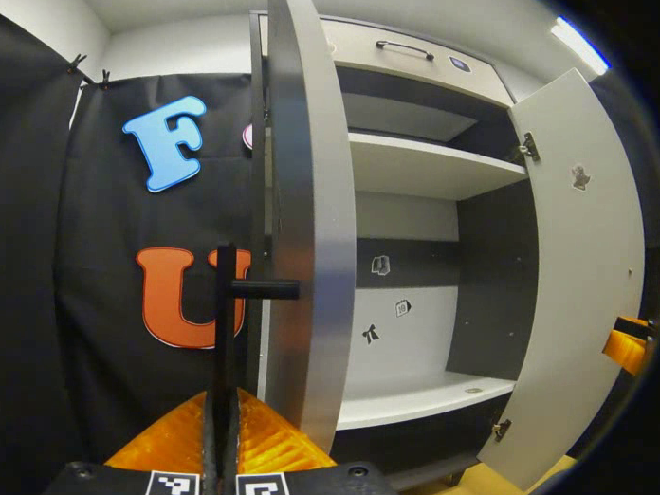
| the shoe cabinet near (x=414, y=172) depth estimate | 46.1 centimeters |
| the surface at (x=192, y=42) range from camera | 109.9 centimeters |
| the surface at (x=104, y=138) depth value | 59.7 centimeters |
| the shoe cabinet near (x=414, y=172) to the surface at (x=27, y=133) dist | 76.7 centimeters |
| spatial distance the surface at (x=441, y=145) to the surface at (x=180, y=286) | 72.7 centimeters |
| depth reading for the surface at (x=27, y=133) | 35.5 centimeters |
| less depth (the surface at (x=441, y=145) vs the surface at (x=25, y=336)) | the surface at (x=25, y=336) |
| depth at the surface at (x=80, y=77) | 50.4 centimeters |
